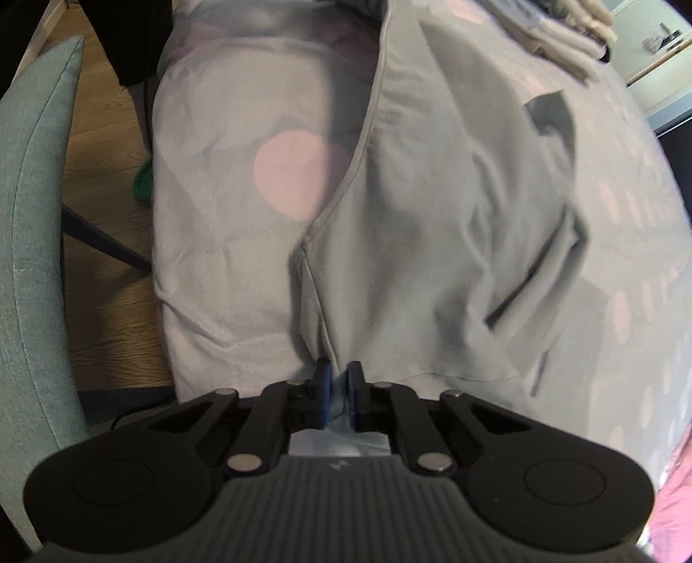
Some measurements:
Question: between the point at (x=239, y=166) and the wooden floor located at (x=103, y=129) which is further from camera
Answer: The wooden floor located at (x=103, y=129) is more distant.

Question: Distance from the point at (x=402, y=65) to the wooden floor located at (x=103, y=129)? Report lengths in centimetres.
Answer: Just about 106.5 centimetres.

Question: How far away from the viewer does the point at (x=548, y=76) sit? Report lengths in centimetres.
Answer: 37.2 centimetres, roughly.

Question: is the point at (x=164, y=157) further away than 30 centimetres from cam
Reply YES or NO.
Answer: NO.

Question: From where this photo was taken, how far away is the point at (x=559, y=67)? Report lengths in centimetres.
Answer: It's roughly 40.6 centimetres from the lens.

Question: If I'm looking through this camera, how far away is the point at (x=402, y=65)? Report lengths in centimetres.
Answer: Close to 15.9 centimetres.

